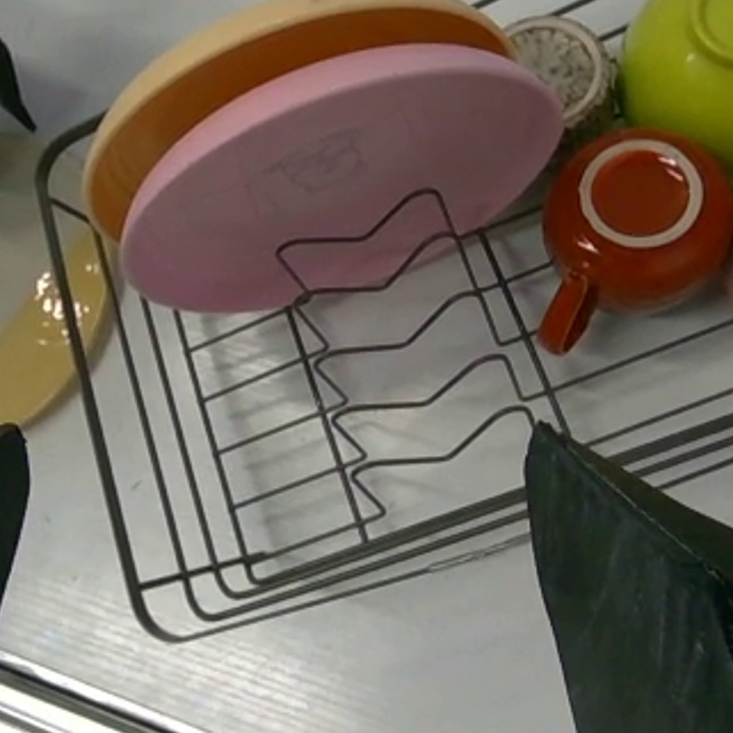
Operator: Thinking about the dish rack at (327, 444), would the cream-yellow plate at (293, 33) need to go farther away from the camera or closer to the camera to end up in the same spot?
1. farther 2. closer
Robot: 1.
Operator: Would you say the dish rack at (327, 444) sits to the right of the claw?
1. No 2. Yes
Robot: 2.
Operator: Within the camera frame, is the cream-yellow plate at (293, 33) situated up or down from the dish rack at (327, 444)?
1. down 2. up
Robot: 2.
